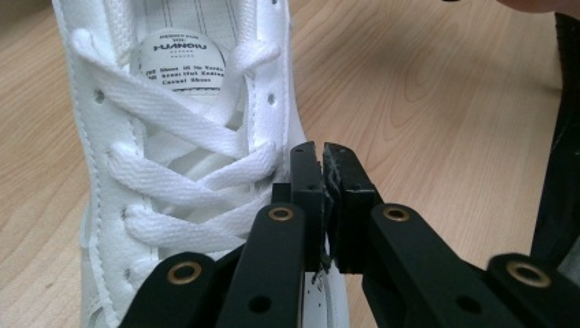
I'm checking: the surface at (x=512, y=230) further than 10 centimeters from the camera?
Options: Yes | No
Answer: Yes
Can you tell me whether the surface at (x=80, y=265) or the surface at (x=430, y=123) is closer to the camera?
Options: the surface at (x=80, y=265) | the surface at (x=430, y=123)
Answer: the surface at (x=80, y=265)
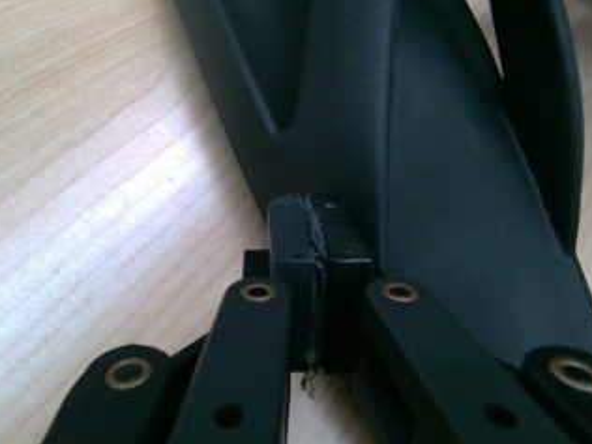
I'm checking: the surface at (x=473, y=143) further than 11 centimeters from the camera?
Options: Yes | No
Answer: Yes
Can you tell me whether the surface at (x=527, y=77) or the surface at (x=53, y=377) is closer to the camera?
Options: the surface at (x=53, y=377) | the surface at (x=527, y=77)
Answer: the surface at (x=53, y=377)
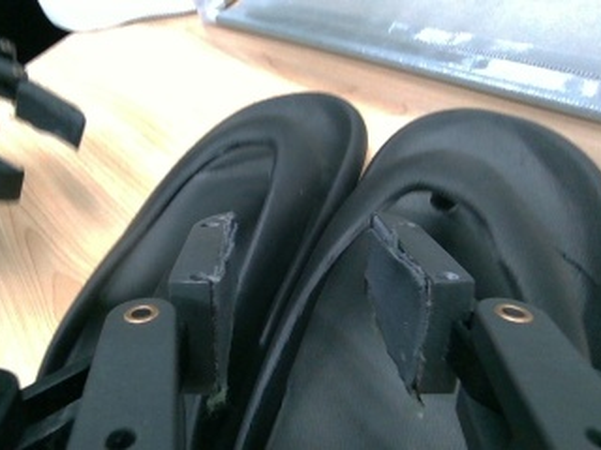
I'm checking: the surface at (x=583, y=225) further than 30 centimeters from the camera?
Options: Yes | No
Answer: No
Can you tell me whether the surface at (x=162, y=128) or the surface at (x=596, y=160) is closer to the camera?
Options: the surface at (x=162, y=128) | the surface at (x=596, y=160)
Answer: the surface at (x=596, y=160)
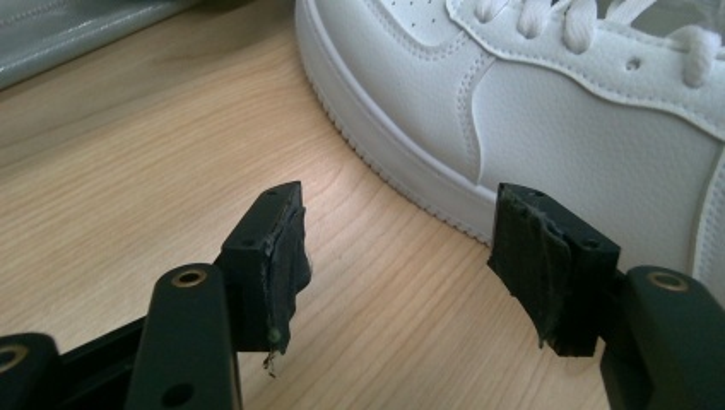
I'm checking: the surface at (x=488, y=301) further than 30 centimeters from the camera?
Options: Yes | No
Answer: No
